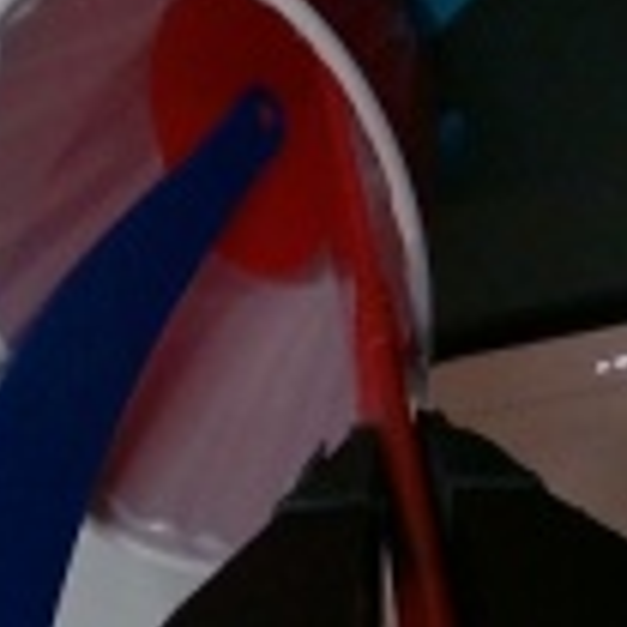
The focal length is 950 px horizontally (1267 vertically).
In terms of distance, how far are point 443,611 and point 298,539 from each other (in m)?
0.019

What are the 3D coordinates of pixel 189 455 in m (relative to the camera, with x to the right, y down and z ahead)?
(-0.030, 0.026, 0.231)

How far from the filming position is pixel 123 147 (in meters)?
0.239

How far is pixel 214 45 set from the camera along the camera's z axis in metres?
0.239

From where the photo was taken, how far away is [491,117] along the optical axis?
0.276 meters

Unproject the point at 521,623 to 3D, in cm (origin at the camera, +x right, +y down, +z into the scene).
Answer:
(1.9, 2.1, 8.5)

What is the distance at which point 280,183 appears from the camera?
246mm

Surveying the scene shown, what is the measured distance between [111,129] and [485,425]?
141 mm

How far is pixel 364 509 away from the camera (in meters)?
0.108

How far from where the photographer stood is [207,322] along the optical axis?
0.808 feet

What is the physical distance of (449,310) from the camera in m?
0.299

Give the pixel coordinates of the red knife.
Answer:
(376, 370)

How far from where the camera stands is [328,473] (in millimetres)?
118

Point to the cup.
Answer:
(183, 129)

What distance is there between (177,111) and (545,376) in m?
0.128

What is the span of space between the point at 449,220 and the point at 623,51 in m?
0.063
